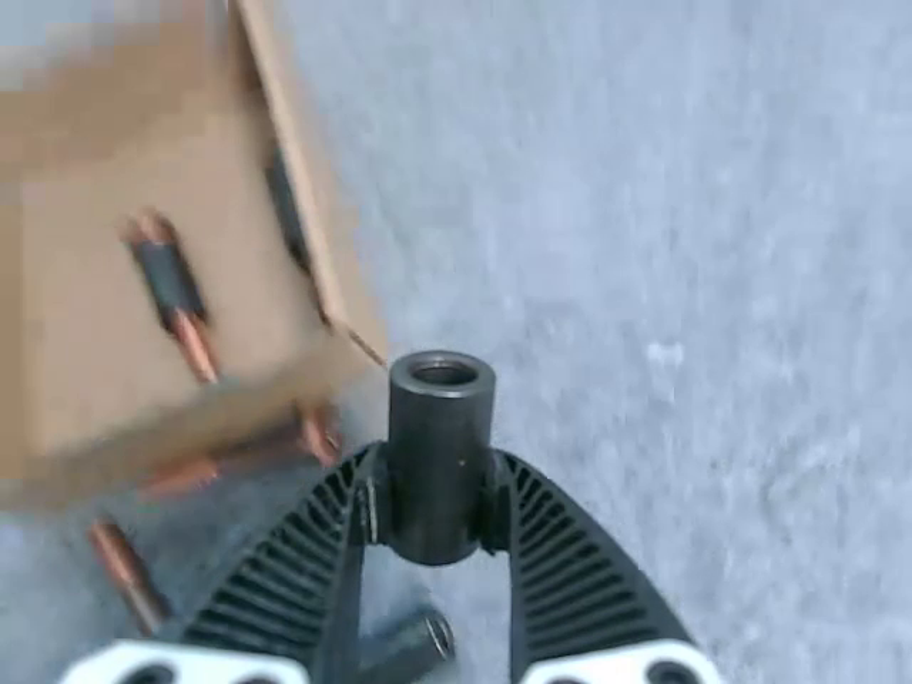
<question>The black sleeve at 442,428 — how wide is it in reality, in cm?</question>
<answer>1.8 cm</answer>
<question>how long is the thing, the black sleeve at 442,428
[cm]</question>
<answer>4.0 cm</answer>
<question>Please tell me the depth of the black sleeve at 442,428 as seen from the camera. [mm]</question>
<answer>111 mm</answer>
